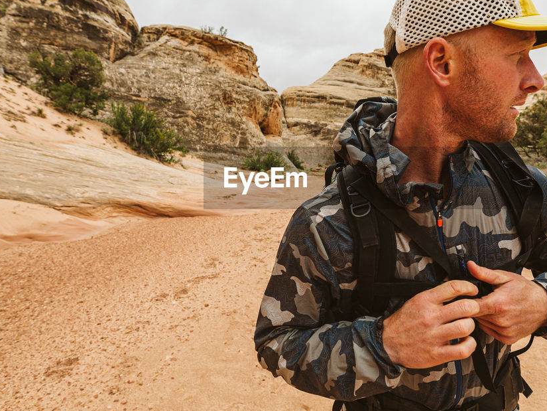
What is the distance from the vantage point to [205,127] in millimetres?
23517

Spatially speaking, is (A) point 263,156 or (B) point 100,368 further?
(A) point 263,156

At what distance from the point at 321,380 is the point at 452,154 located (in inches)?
35.7

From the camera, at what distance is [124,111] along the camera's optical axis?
16.1 meters

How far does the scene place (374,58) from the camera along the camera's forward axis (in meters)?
44.2

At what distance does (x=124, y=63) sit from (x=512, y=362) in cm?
2539

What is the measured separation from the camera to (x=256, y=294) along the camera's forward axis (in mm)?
4270

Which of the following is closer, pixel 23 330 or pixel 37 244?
pixel 23 330

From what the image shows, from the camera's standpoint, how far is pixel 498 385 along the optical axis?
112 centimetres

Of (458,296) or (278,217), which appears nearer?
(458,296)

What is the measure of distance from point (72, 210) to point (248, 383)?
18.9 feet

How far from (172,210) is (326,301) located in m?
7.50

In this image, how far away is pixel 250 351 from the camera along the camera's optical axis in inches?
126

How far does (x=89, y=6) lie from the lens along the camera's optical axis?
20627 millimetres

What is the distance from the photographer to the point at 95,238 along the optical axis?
6140 mm

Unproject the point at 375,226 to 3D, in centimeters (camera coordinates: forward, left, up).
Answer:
(100, -35, -7)

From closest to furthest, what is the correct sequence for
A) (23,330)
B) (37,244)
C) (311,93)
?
(23,330) → (37,244) → (311,93)

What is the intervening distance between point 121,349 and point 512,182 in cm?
353

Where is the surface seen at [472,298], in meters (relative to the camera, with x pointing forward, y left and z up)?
(0.97, -0.68, -0.31)

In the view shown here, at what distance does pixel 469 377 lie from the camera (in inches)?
42.5

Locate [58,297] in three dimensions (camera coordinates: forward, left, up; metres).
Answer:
(4.24, 2.39, -1.02)

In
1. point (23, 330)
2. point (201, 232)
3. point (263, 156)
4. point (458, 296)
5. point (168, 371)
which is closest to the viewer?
point (458, 296)

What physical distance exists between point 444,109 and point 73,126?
1585 centimetres
